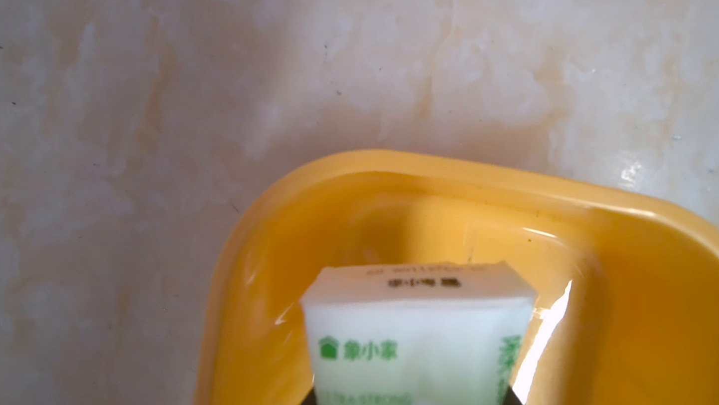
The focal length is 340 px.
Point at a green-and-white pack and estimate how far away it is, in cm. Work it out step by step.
Position in the image: (414, 333)
Edges: (315, 390), (507, 385)
Span in pixels = √((507 - 315)² + (390 - 385)²) = 192 px
Real span ≈ 3.8 cm
Depth = focal length · real span / span in pixels = 340 · 3.8 / 192 = 6.7 cm
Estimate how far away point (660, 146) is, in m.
0.148
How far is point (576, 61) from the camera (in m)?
0.148
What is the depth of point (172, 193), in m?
0.162
